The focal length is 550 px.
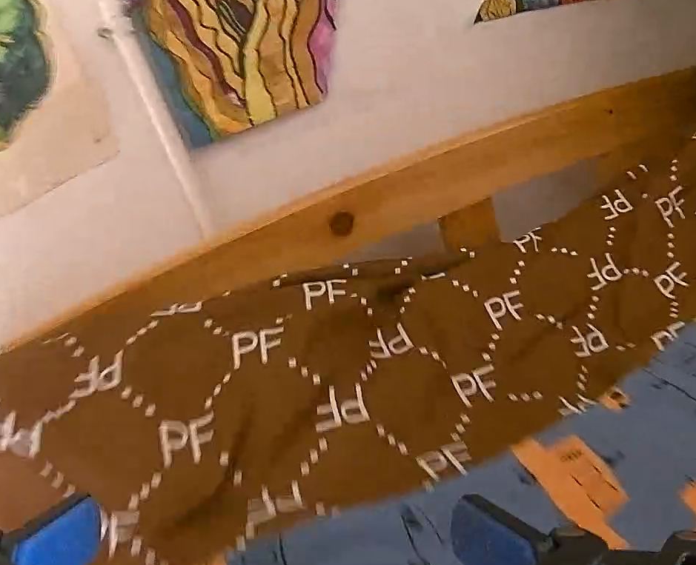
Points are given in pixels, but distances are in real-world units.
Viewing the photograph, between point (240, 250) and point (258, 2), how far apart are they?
0.216m

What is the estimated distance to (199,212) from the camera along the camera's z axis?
0.458 metres

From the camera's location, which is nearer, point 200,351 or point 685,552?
point 685,552

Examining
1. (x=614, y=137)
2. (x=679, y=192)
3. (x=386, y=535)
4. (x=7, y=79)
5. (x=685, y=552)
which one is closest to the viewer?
(x=685, y=552)

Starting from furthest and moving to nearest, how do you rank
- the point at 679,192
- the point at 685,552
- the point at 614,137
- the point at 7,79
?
the point at 614,137, the point at 679,192, the point at 7,79, the point at 685,552

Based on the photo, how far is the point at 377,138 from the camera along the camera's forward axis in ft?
1.591

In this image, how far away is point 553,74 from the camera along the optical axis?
509mm

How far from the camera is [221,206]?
0.463 m

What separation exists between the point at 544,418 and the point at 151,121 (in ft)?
1.222

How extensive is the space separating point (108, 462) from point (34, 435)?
1.82 inches

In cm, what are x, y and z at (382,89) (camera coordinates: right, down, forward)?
(3.4, -17.3, 47.3)

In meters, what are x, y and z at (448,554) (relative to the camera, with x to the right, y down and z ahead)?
(0.051, 0.127, 0.236)

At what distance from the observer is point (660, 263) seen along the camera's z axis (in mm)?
403

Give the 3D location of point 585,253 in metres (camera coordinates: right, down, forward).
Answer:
(0.198, -0.029, 0.429)

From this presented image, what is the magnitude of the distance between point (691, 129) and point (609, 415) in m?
0.311

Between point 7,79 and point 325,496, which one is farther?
point 7,79

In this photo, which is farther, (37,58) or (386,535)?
(37,58)

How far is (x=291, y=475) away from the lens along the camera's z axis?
0.291 meters

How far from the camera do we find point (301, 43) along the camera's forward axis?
17.38 inches

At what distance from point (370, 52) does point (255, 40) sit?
100mm

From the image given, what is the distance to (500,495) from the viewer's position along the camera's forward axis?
26.8 cm

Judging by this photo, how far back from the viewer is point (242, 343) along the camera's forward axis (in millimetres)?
339

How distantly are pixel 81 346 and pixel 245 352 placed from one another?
10.9 centimetres
